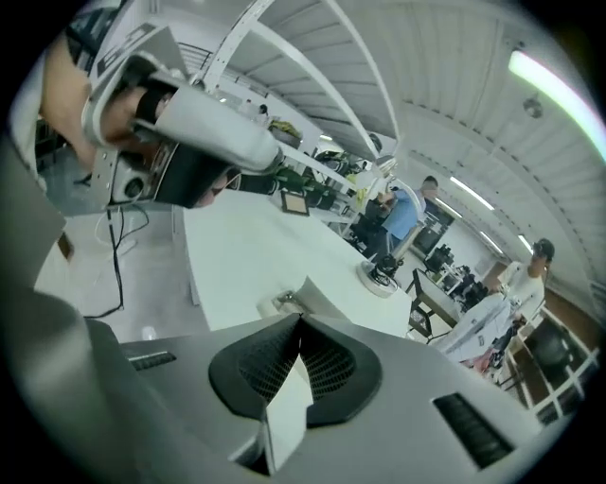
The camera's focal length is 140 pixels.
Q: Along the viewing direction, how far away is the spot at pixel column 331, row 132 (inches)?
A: I'd say 49.5 in.
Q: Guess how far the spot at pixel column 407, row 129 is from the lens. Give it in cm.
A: Its depth is about 227.9 cm.
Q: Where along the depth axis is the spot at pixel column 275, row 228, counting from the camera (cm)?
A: Its depth is about 46.0 cm.
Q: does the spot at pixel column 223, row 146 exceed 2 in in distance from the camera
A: Yes
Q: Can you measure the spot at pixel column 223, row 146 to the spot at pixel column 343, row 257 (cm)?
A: Roughly 48.9 cm.
